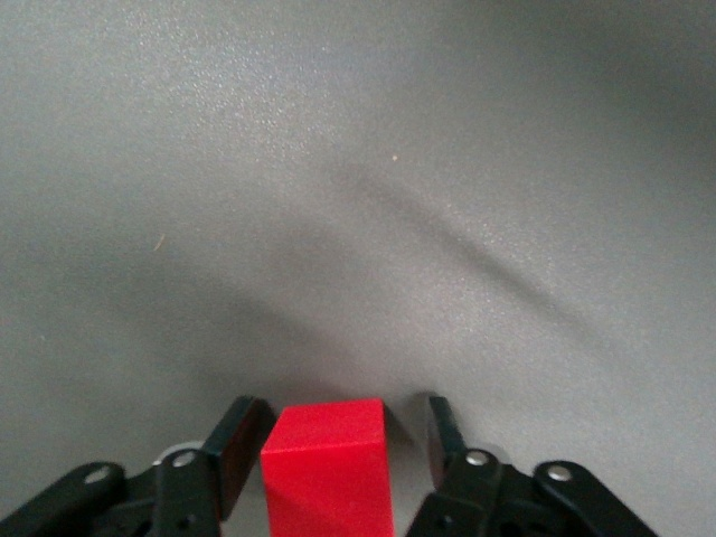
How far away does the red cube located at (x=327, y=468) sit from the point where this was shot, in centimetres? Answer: 11.8
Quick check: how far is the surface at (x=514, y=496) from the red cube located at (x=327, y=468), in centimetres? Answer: 4.8
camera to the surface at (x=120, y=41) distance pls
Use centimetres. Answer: 15.4
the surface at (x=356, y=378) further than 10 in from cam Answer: no
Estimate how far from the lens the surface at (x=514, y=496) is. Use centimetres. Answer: 10.5
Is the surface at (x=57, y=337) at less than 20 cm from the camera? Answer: yes
